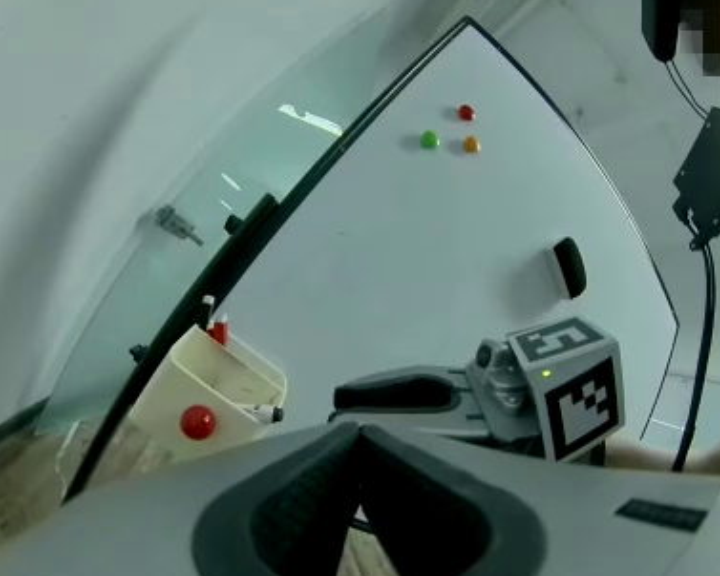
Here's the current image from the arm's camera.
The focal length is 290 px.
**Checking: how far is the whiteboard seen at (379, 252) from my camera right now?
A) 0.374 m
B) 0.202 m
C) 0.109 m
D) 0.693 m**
A

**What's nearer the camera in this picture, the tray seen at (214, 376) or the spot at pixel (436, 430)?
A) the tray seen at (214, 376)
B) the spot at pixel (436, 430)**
B

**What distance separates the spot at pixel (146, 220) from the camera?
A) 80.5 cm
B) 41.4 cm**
A

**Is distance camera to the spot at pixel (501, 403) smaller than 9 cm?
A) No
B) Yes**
A

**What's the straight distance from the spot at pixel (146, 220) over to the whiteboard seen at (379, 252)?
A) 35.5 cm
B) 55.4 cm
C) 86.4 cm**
C

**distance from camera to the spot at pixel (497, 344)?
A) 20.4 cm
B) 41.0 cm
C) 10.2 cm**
A

